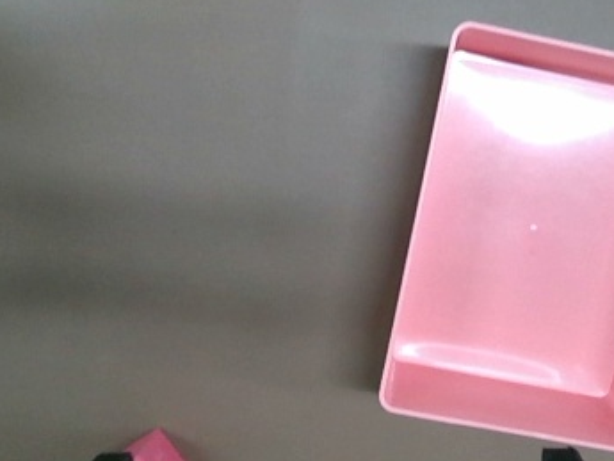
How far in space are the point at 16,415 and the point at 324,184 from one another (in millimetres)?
380

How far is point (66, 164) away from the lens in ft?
2.19

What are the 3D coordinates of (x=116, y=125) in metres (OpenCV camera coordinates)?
(-0.174, -0.098, 0.657)

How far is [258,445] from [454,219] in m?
0.29

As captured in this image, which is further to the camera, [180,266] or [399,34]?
[180,266]

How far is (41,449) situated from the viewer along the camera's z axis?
0.72 meters

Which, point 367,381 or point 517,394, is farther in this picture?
point 367,381

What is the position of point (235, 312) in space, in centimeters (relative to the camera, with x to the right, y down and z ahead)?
(-6.6, 7.8, 67.4)

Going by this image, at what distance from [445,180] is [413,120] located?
64 mm

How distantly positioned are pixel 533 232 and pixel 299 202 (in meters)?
0.22

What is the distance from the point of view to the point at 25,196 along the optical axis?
26.61 inches

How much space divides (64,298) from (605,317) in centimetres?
51.9

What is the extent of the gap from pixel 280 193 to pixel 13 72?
268mm

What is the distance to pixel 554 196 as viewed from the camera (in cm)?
62.4

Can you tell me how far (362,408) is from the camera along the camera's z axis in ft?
2.22

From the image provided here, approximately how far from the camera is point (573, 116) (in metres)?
0.61

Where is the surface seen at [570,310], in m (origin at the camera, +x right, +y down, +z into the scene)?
(0.253, 0.077, 0.640)

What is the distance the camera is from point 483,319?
25.65 inches

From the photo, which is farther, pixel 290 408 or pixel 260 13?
pixel 290 408

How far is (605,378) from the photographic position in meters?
0.65

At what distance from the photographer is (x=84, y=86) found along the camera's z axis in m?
0.65
